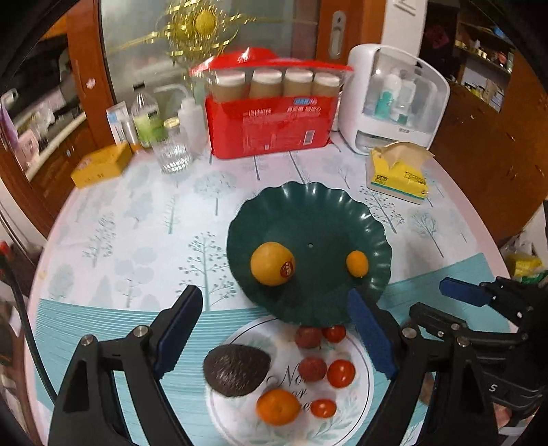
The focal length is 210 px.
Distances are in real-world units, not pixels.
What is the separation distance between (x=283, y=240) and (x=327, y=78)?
34.7 cm

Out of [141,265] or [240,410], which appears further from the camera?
[141,265]

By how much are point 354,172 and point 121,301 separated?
51.2 centimetres

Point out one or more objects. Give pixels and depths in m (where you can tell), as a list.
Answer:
- white plate [356,395]: 0.187 m
- yellow box [101,165]: 0.384 m
- small mandarin [357,263]: 0.265 m
- yellow tissue pack [399,175]: 0.357 m
- white cabinet [394,100]: 0.402 m
- glass [171,153]

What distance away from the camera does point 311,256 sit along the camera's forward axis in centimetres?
29.8

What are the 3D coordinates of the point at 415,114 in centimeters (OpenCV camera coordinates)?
(36.8, -30.4, 38.6)

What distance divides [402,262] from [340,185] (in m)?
0.195

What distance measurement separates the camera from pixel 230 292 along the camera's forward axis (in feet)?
0.883

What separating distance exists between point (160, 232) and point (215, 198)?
0.116 metres

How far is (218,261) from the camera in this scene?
29.6 cm

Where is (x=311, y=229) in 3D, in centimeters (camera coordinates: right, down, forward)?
(6.1, -0.4, 32.6)

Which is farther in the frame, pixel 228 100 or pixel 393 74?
pixel 393 74

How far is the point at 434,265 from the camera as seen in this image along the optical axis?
0.296m

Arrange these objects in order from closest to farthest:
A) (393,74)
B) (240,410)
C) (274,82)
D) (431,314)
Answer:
(431,314) → (240,410) → (274,82) → (393,74)

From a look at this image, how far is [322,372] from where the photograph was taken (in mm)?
190

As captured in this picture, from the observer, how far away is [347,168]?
0.441m

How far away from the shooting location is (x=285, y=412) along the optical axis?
0.505 feet

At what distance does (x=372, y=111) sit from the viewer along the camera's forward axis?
0.389 m
